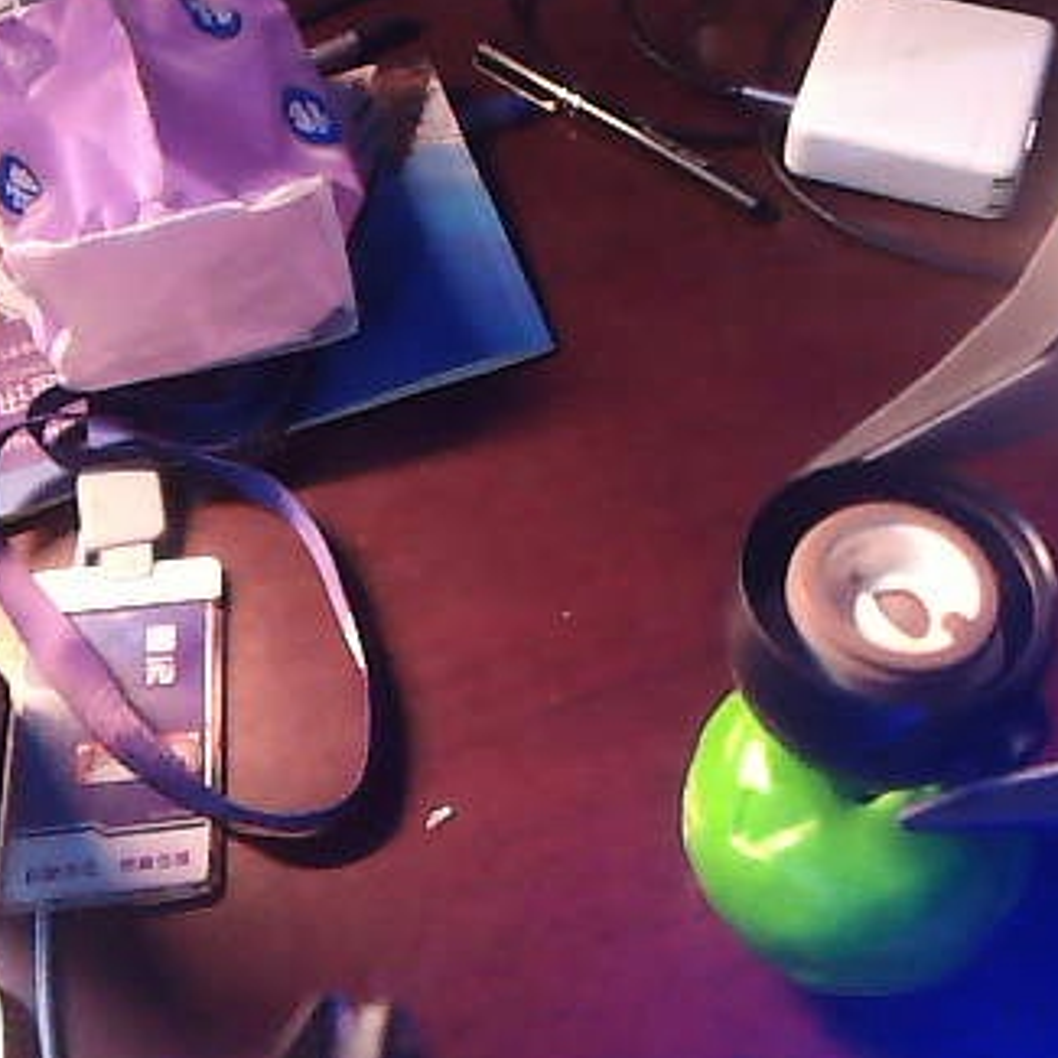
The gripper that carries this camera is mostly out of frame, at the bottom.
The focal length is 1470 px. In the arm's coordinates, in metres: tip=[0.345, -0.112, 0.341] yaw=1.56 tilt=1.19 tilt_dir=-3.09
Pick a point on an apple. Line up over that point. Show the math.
Apple: pixel (848, 870)
Where the gripper would land: below the image
Offset right in the image ≈ 0.053 m
Offset up in the image ≈ 0.102 m
Image right, in the arm's axes = (cos(yaw), sin(yaw)) = (cos(1.56), sin(1.56)) = (0.011, 1.000)
Image up, in the arm's axes = (-sin(yaw), cos(yaw)) = (-1.000, 0.011)
Move = offset right × image right + offset up × image up = 0.053 × (0.011, 1.000) + 0.102 × (-1.000, 0.011) = (-0.101, 0.054) m
Goal = tip + move = (0.345, -0.112) + (-0.101, 0.054) = (0.244, -0.058) m
Length of the move = √((-0.101)² + 0.054²) = 0.115 m
Already lined up (within 0.02 m)? 0.115 ≥ 0.02, so no
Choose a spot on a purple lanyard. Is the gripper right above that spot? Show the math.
Purple lanyard: pixel (118, 727)
Where the gripper would land: below the image
Offset right in the image ≈ -0.143 m
Offset up in the image ≈ 0.169 m
Image right, in the arm's axes = (cos(yaw), sin(yaw)) = (cos(1.56), sin(1.56)) = (0.011, 1.000)
Image up, in the arm's axes = (-sin(yaw), cos(yaw)) = (-1.000, 0.011)
Move = offset right × image right + offset up × image up = -0.143 × (0.011, 1.000) + 0.169 × (-1.000, 0.011) = (-0.171, -0.141) m
Goal = tip + move = (0.345, -0.112) + (-0.171, -0.141) = (0.174, -0.253) m
Length of the move = √((-0.171)² + (-0.141)²) = 0.222 m
Lined up (within 0.02 m)? 0.222 ≥ 0.02, so no
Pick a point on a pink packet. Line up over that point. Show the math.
Pink packet: pixel (164, 174)
Where the gripper would land: below the image
Offset right in the image ≈ -0.120 m
Offset up in the image ≈ 0.301 m
Image right, in the arm's axes = (cos(yaw), sin(yaw)) = (cos(1.56), sin(1.56)) = (0.011, 1.000)
Image up, in the arm's axes = (-sin(yaw), cos(yaw)) = (-1.000, 0.011)
Move = offset right × image right + offset up × image up = -0.120 × (0.011, 1.000) + 0.301 × (-1.000, 0.011) = (-0.302, -0.117) m
Goal = tip + move = (0.345, -0.112) + (-0.302, -0.117) = (0.043, -0.229) m
Length of the move = √((-0.302)² + (-0.117)²) = 0.324 m
Already lined up (within 0.02 m)? 0.324 ≥ 0.02, so no
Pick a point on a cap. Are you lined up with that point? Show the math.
Cap: pixel (896, 607)
Where the gripper would land: below the image
Offset right in the image ≈ 0.064 m
Offset up in the image ≈ 0.132 m
Image right, in the arm's axes = (cos(yaw), sin(yaw)) = (cos(1.56), sin(1.56)) = (0.011, 1.000)
Image up, in the arm's axes = (-sin(yaw), cos(yaw)) = (-1.000, 0.011)
Move = offset right × image right + offset up × image up = 0.064 × (0.011, 1.000) + 0.132 × (-1.000, 0.011) = (-0.131, 0.065) m
Goal = tip + move = (0.345, -0.112) + (-0.131, 0.065) = (0.214, -0.047) m
Length of the move = √((-0.131)² + 0.065²) = 0.146 m
Lined up (within 0.02 m)? 0.146 ≥ 0.02, so no
